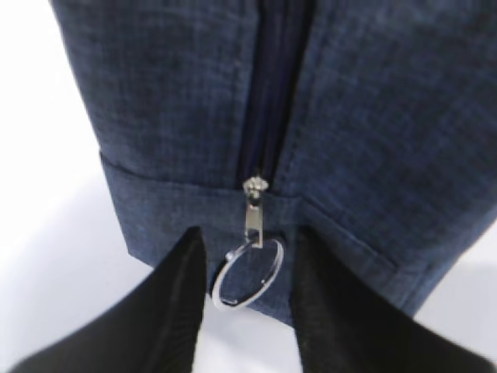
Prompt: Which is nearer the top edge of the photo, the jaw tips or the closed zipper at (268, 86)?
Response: the closed zipper at (268, 86)

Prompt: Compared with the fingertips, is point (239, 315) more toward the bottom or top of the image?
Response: bottom

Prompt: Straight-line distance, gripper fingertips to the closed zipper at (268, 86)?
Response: roughly 59 millimeters

